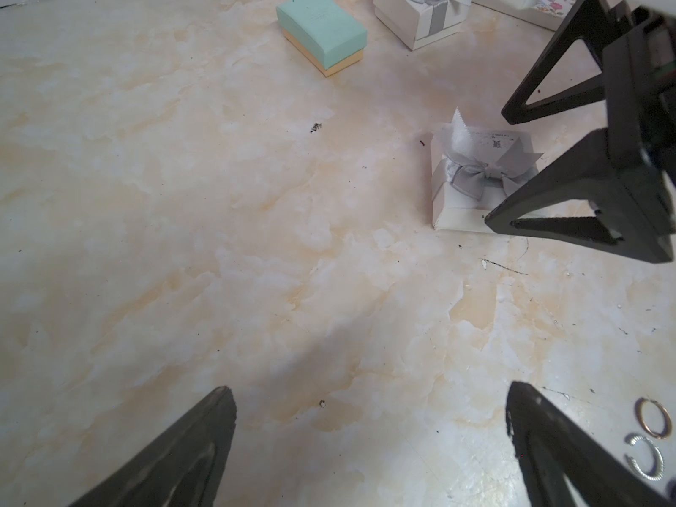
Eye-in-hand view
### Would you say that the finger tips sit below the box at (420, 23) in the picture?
Yes.

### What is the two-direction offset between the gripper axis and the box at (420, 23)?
Right 2.1 inches, up 5.6 inches.

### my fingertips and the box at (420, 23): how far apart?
About 12.9 inches.

